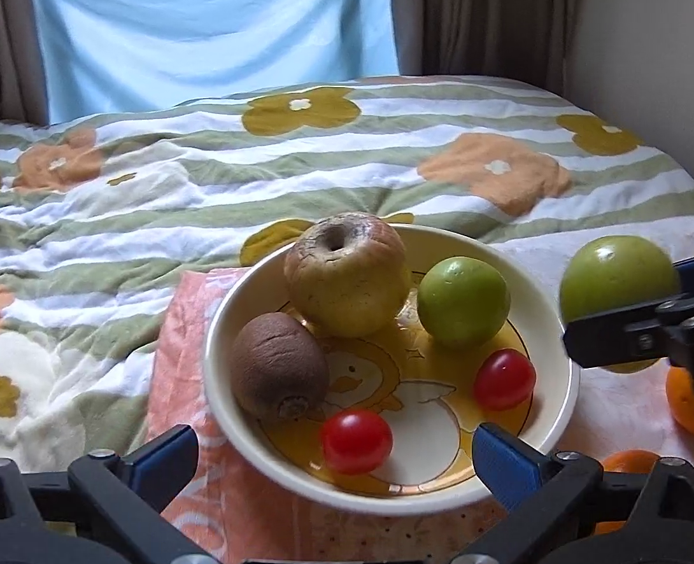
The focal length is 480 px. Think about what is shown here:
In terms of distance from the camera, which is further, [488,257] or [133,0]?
[133,0]

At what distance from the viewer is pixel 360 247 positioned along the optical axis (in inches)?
9.68

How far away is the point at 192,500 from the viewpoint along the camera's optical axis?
0.660 feet

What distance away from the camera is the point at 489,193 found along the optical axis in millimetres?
757

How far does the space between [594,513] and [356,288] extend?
17.8cm

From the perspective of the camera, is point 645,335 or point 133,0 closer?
point 645,335

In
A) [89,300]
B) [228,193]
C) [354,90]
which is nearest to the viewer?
[89,300]

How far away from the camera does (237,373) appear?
22.6 cm

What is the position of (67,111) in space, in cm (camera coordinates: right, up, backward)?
(-90.1, 57.9, -128.3)

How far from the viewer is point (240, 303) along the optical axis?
0.882ft

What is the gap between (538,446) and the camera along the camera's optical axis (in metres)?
0.189

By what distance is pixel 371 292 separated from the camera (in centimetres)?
24.7

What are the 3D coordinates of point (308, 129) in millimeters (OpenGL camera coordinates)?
(-78, 318, -952)

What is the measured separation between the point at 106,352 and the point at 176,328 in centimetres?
31.0

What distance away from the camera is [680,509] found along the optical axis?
0.232 ft

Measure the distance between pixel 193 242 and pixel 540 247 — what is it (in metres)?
0.521

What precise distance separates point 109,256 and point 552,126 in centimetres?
97.9

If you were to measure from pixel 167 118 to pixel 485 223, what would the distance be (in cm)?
73.9

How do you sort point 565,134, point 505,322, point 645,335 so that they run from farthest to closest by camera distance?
point 565,134
point 505,322
point 645,335

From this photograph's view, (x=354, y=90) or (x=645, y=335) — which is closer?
(x=645, y=335)

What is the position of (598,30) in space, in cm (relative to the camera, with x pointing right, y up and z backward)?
(74.6, 76.7, -112.7)

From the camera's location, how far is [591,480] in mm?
79

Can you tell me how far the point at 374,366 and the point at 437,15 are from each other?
1384mm
